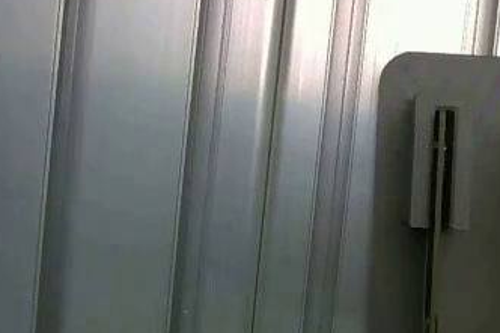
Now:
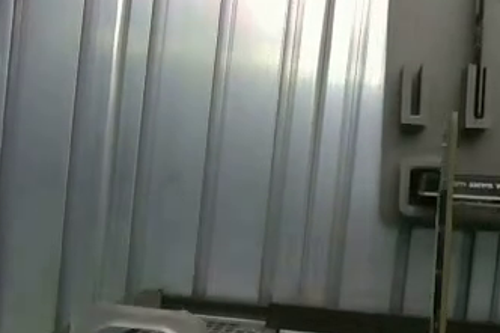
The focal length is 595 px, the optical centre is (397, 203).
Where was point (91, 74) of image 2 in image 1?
out of view
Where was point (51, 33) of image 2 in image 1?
out of view
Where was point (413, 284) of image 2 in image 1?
out of view
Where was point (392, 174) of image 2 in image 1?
out of view
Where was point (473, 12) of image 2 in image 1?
out of view
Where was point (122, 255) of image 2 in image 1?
out of view
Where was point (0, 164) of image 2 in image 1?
out of view
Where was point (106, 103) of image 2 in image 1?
out of view
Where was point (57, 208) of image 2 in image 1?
out of view
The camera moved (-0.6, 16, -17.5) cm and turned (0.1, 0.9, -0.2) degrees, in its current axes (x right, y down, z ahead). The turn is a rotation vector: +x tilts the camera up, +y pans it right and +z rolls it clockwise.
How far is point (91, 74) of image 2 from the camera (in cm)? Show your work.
Match in image 1: out of view, so can't triangulate
Depth ≈ 34.4 cm
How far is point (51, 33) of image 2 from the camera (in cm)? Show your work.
Match in image 1: out of view, so can't triangulate
Depth ≈ 34.2 cm
